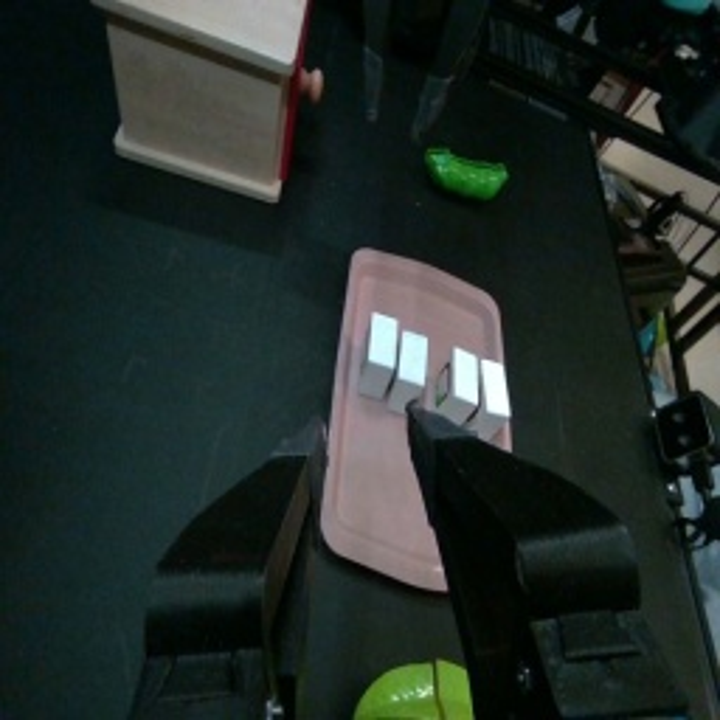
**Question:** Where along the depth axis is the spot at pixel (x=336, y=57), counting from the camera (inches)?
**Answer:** 18.6

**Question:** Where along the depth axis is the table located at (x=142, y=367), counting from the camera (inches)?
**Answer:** 11.4

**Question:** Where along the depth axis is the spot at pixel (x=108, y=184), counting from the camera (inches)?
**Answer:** 13.3

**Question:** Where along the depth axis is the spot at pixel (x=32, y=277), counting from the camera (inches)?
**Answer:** 11.6

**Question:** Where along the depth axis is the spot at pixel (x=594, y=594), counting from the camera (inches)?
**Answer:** 2.8

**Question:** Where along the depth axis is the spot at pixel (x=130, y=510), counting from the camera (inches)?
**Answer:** 10.1

